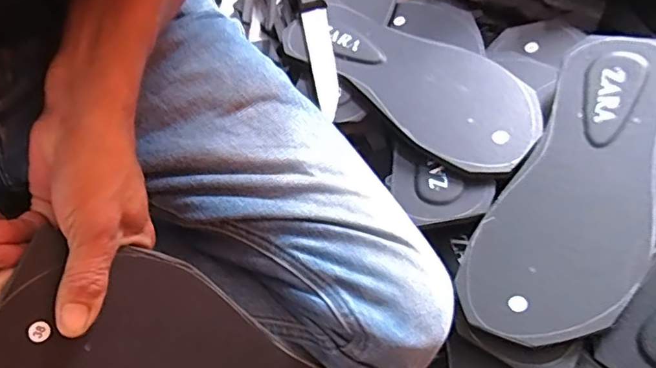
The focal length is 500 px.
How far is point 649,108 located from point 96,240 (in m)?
0.388

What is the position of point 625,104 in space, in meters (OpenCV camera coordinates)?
(0.211, -0.055, 0.406)

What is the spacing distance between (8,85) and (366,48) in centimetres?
30.7

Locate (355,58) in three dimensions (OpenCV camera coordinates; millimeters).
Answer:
(22, -114, 487)

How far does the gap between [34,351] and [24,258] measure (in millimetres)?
48

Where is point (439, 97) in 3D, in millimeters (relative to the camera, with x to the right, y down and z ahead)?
(91, -71, 454)

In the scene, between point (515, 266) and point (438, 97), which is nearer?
point (515, 266)

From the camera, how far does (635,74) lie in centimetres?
41.9

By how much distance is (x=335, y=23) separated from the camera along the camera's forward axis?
1.663 ft

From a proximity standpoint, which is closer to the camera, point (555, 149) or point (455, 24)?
point (555, 149)

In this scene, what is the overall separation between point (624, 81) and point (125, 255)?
380 millimetres

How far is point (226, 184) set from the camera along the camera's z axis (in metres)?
0.344

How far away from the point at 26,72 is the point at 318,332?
0.872ft

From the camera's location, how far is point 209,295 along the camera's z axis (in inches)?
11.45

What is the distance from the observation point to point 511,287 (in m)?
0.368

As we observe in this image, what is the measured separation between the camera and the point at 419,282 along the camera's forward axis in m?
0.330

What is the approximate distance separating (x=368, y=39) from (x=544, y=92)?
0.161 meters

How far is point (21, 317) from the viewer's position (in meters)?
0.228

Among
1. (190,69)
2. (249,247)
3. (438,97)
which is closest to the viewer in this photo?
(249,247)

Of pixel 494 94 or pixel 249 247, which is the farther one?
pixel 494 94

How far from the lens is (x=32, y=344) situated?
0.231m

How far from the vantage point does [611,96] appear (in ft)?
1.354

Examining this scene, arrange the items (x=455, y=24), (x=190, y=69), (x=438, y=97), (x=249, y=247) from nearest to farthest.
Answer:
(x=249, y=247) < (x=190, y=69) < (x=438, y=97) < (x=455, y=24)
